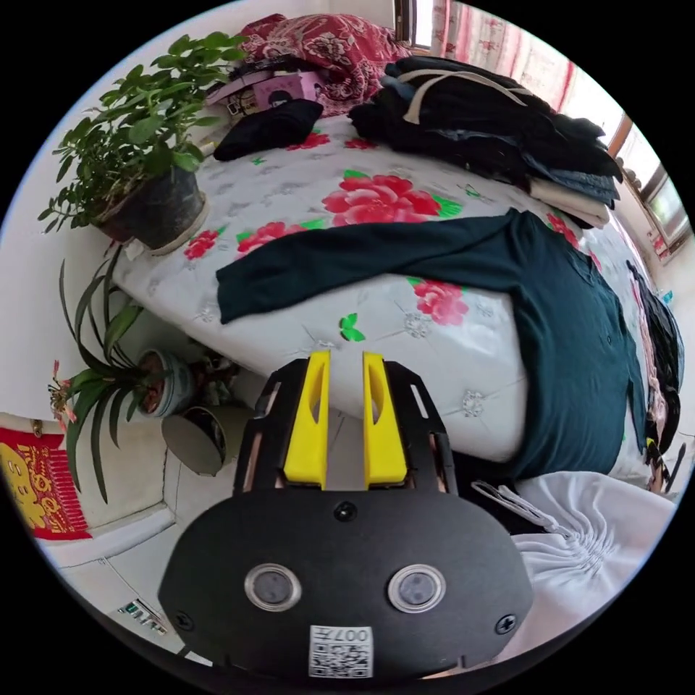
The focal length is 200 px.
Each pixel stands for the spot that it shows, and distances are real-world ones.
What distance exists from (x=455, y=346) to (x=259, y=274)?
0.857 feet

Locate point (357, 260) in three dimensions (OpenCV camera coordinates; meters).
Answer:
(0.009, -0.116, 0.239)

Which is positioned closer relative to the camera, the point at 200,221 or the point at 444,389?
the point at 444,389

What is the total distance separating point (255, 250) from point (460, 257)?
28.5 centimetres

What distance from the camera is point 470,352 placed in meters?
0.217

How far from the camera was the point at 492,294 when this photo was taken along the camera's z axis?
23.7 cm

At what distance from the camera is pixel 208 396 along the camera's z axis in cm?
87.7

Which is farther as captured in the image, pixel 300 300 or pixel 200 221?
pixel 200 221

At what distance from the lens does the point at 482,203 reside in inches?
10.86

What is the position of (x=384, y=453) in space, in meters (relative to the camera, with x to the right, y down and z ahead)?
(0.012, 0.036, 0.067)

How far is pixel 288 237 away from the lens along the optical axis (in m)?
0.242

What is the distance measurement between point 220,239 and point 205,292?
0.339 feet

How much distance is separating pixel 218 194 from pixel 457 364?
54.7 cm

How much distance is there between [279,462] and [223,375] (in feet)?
3.462

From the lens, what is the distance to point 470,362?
21.4 centimetres

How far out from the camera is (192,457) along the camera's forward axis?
22.87 inches

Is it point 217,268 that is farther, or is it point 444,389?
point 217,268

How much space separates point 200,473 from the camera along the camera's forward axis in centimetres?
61.1

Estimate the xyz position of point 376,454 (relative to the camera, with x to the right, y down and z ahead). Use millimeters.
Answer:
(9, 36, 67)

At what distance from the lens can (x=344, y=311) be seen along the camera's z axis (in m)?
0.231

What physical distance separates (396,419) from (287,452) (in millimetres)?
45
